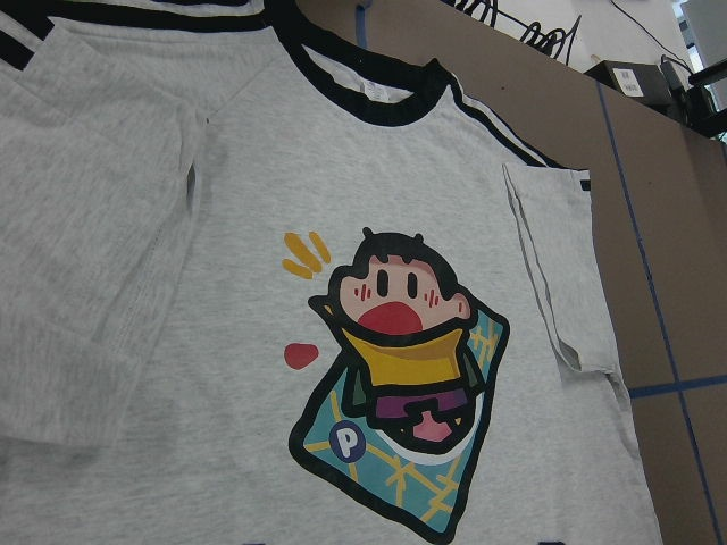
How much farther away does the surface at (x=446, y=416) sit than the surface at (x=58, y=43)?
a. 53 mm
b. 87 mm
b
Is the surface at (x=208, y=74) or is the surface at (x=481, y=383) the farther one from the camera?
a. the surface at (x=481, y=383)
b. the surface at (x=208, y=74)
a
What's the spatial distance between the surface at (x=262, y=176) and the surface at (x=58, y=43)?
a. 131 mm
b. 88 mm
a
